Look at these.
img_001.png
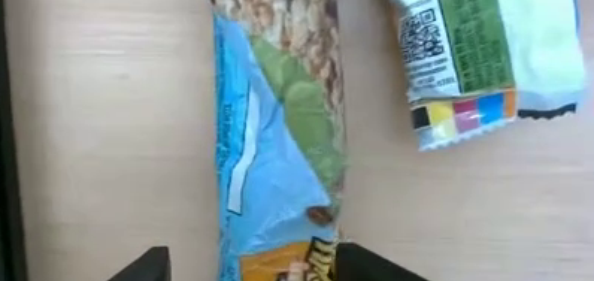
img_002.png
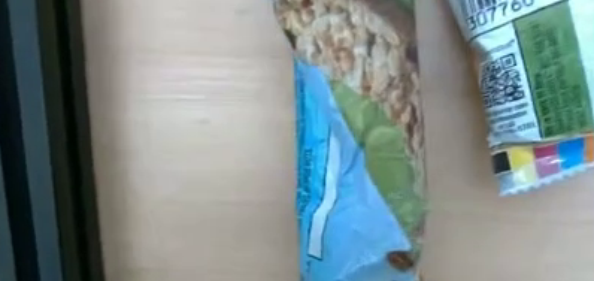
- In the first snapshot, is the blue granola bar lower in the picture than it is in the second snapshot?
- no
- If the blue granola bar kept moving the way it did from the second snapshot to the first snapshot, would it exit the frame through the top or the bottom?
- the top
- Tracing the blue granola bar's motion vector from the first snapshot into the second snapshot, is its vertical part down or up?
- down
